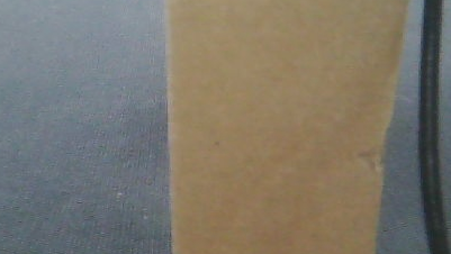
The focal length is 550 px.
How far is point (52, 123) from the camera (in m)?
0.374
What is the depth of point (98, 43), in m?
0.511
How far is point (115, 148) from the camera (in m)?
0.344
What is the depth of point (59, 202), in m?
0.294
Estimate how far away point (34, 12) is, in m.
0.596
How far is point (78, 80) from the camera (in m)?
0.435
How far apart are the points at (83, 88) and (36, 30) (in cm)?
14.7
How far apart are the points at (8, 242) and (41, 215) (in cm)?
2.2
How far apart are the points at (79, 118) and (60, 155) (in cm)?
4.9
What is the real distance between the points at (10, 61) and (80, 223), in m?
0.231
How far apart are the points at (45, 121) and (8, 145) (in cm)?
3.4
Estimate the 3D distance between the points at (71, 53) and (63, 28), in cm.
6.1
